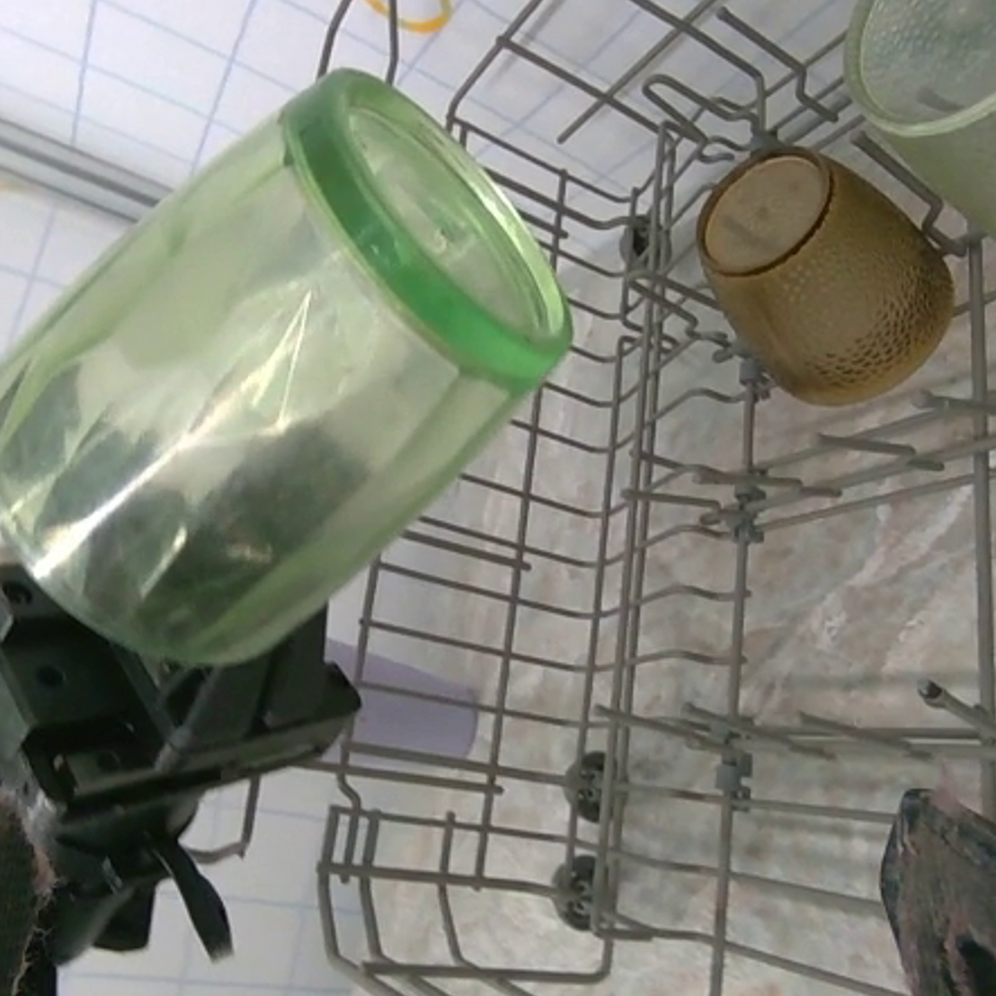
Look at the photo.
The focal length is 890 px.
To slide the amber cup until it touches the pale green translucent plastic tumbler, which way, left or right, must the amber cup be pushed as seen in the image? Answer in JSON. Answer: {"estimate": "left"}
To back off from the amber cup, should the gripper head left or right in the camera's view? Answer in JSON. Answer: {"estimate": "left"}
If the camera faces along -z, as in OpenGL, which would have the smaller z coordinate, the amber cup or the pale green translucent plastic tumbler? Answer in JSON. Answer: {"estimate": "the amber cup"}
